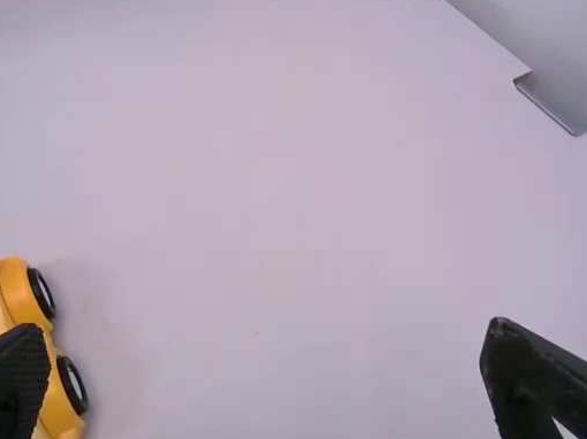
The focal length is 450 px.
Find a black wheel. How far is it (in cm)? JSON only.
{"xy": [70, 377], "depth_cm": 19.6}
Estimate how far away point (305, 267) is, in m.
0.254
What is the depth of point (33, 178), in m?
0.272
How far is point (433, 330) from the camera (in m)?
0.240
